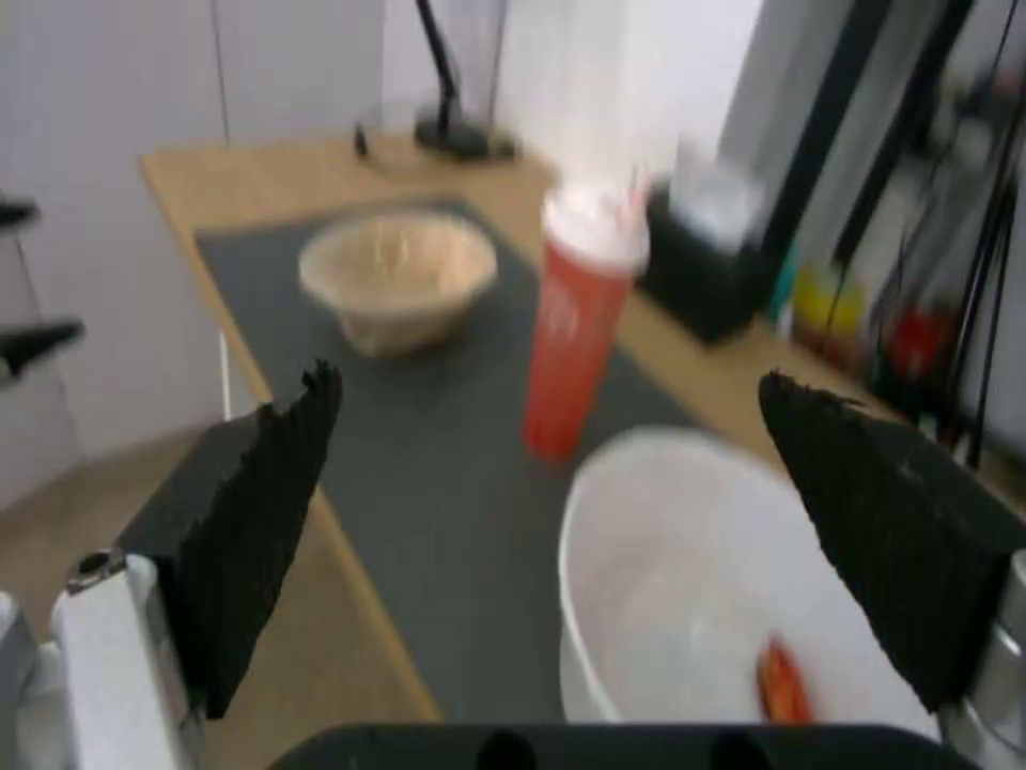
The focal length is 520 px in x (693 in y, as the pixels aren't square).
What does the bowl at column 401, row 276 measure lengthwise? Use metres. Lengthwise, the bowl at column 401, row 276 comes in at around 0.203 m.
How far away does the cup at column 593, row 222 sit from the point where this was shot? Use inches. The estimated depth of the cup at column 593, row 222 from the camera is 16.3 in.
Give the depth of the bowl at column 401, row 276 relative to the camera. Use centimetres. The distance between the lens and the bowl at column 401, row 276 is 62.3 cm.
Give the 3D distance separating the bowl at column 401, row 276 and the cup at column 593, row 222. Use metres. Going straight from the bowl at column 401, row 276 to the cup at column 593, row 222 covers 0.289 m.
